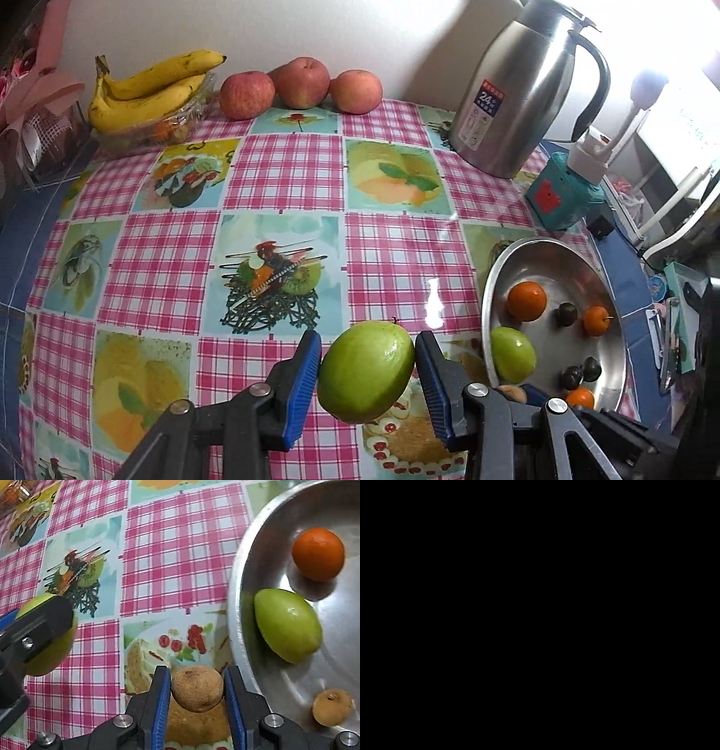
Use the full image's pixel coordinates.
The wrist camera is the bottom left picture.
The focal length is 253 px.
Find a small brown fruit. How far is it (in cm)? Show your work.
Pixel: (197, 688)
Endpoints: (197, 665), (197, 713)
Size in pixels = 713 - 665 = 48 px
Physical size ≈ 2.3 cm
Depth = focal length × physical size / size in pixels = 253 × 2.3 / 48 = 12.1 cm
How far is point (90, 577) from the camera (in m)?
0.24
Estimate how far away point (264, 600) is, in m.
0.16
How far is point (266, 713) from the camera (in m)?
0.09
